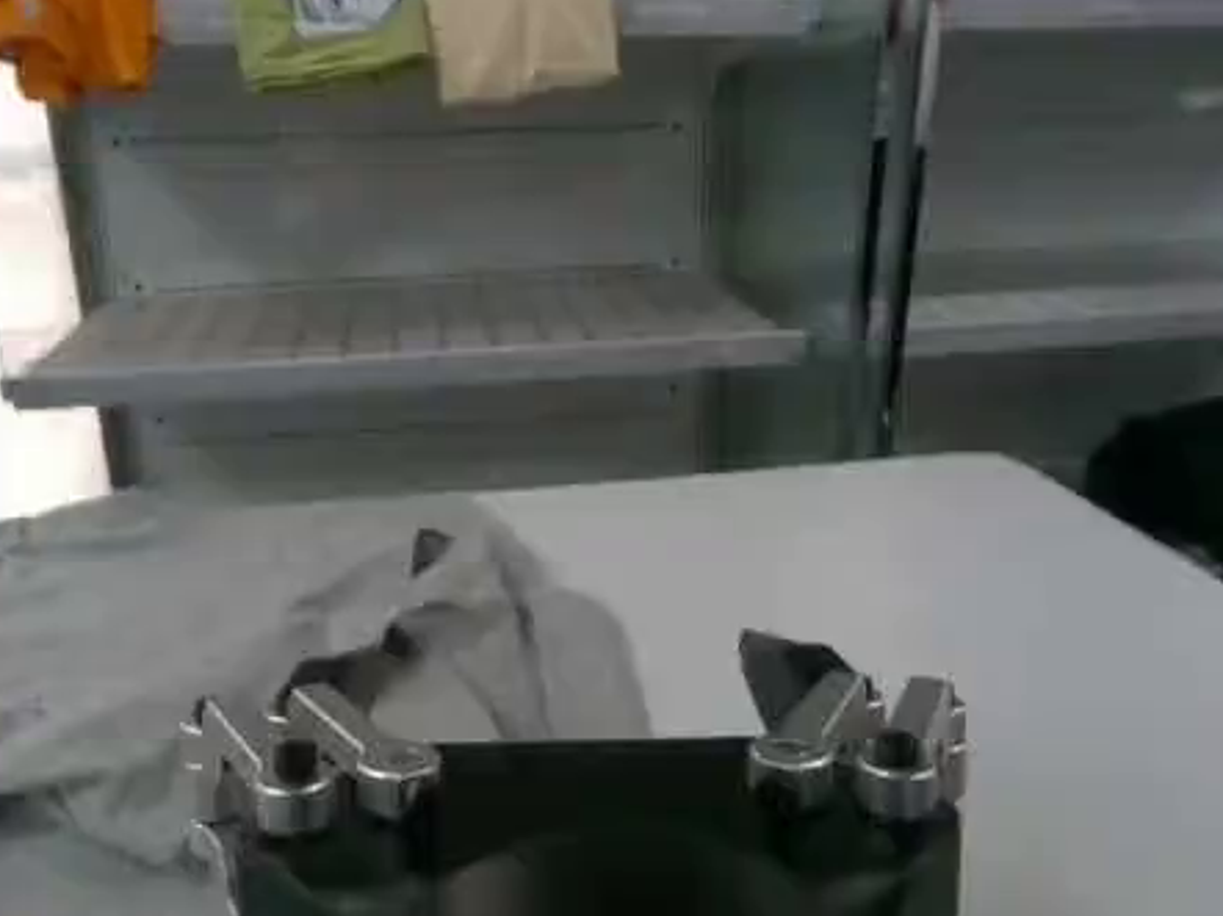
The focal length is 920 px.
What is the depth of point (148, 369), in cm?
100.1
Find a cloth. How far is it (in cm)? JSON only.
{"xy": [524, 31], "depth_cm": 92.5}
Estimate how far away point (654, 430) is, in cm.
147.2
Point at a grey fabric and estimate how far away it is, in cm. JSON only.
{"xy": [65, 621], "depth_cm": 40.8}
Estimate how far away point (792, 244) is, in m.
1.130
